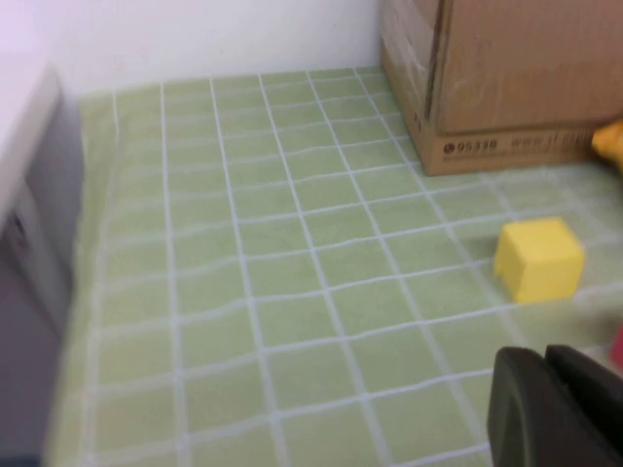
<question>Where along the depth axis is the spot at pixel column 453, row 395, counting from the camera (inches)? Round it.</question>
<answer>13 in</answer>
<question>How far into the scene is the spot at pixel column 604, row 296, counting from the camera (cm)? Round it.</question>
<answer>37 cm</answer>
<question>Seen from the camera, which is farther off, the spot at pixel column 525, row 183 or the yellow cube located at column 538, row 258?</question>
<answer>the spot at pixel column 525, row 183</answer>
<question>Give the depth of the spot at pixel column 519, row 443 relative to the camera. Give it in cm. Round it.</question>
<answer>9 cm</answer>
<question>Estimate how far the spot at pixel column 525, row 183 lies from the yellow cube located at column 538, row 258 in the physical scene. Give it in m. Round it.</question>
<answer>0.14 m</answer>
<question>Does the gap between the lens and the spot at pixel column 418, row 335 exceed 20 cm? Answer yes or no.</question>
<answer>yes</answer>
